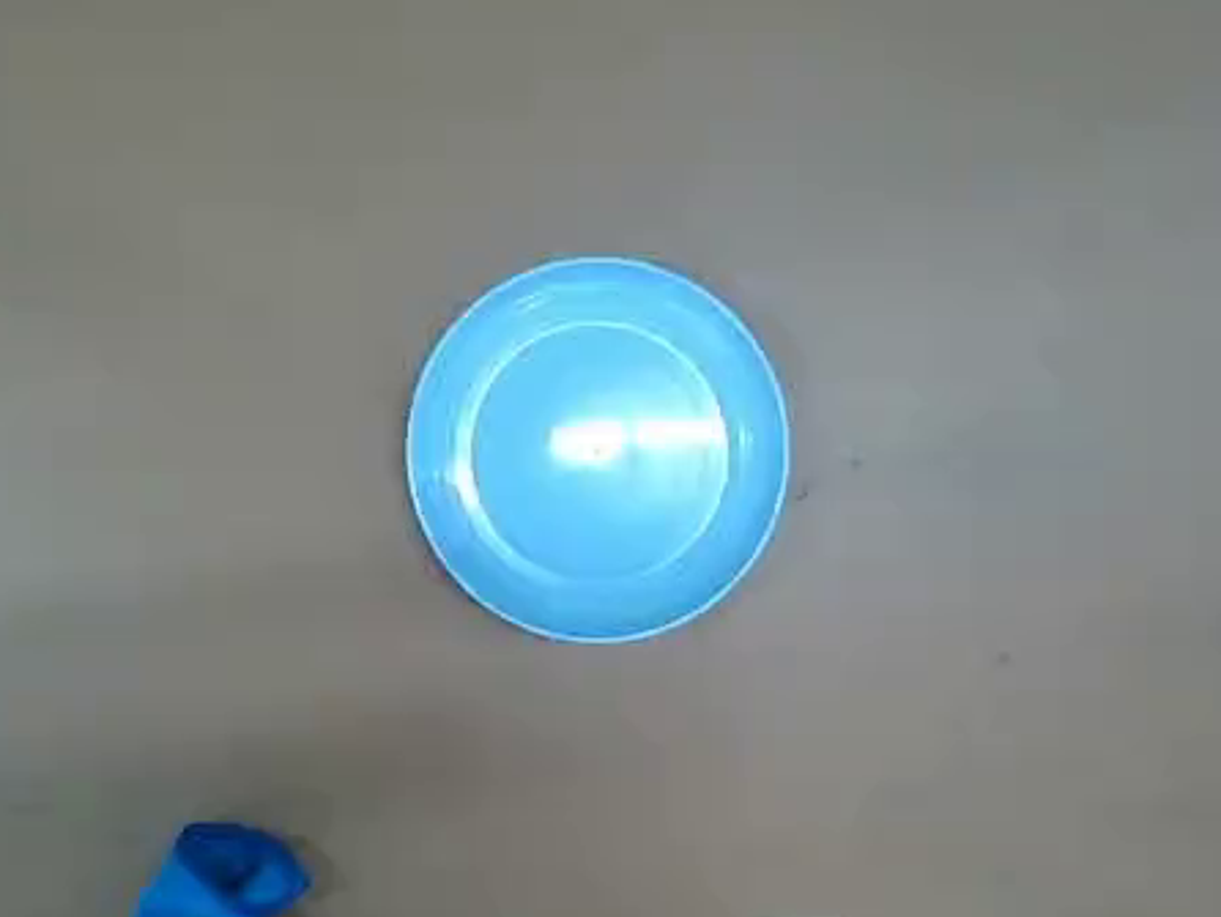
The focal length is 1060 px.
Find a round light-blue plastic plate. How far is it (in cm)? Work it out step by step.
Position in the image: (598, 436)
Edge pixels: (596, 258), (596, 641)
Size in pixels = 641 − 258 = 383 px
Real size ≈ 19.8 cm
Distance = focal length × real size / size in pixels = 1060 × 19.8 / 383 = 54.8 cm
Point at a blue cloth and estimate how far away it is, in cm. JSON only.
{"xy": [228, 877], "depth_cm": 56.3}
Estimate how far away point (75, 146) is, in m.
0.55
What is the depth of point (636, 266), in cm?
53.7
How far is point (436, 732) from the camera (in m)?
0.59
